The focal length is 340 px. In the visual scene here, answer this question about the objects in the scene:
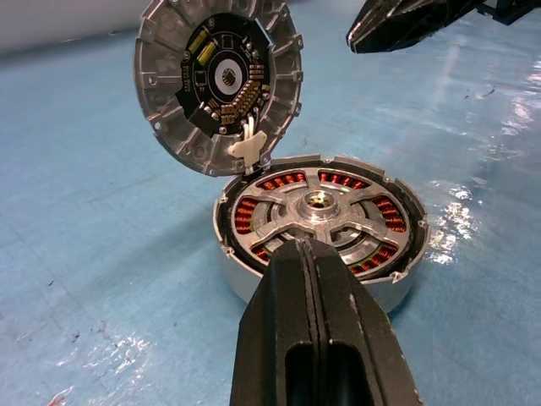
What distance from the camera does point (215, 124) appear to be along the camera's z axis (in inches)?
6.25

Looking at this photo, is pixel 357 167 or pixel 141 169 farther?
pixel 141 169

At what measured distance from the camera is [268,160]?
0.182 meters

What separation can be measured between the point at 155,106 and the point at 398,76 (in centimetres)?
34.1

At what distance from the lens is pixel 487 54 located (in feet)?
1.529

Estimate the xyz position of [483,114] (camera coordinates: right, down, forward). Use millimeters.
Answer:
(198, -91, 312)

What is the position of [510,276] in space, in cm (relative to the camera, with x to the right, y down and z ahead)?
(11.8, 3.3, 16.6)

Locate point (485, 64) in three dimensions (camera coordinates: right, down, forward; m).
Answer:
(0.276, -0.191, 0.429)

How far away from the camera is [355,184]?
0.170 m

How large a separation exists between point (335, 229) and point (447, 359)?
68 mm

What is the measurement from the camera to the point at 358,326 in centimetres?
6.5

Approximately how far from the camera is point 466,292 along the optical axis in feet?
0.520

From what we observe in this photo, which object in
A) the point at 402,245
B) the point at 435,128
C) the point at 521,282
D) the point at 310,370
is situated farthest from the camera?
the point at 435,128

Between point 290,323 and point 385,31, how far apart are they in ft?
0.494

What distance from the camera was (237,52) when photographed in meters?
0.155

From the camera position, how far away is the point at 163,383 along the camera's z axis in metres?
0.125

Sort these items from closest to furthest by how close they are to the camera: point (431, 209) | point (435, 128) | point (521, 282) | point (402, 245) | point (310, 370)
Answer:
point (310, 370) → point (402, 245) → point (521, 282) → point (431, 209) → point (435, 128)

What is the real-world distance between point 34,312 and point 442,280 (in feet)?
0.628

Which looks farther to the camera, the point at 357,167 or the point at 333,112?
the point at 333,112

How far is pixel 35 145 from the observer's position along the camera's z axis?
0.854ft

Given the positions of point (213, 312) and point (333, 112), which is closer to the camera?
point (213, 312)

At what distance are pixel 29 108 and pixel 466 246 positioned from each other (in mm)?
381

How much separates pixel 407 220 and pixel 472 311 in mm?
52
